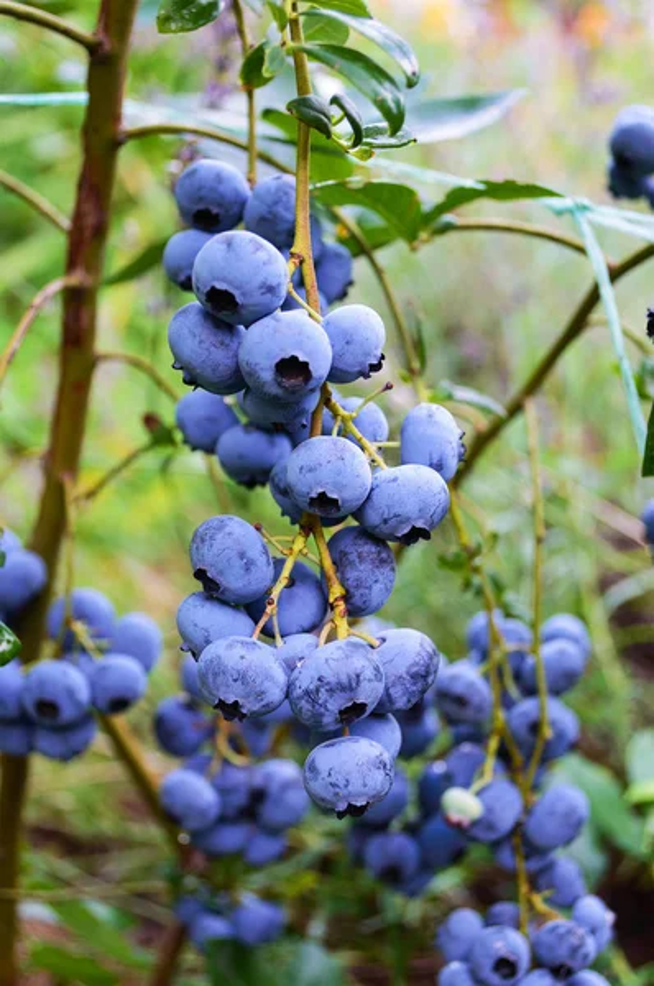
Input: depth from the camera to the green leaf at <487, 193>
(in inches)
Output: Approximately 12.7 in.
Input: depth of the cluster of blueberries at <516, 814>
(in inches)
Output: Approximately 13.6 in.
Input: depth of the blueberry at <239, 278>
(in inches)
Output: Approximately 9.9 in.
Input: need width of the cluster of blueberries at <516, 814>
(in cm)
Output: Roughly 3.5 cm.
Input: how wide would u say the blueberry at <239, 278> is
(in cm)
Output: Somewhere near 1.6 cm.
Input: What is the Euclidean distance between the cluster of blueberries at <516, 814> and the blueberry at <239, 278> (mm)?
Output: Somewhere around 152 mm.
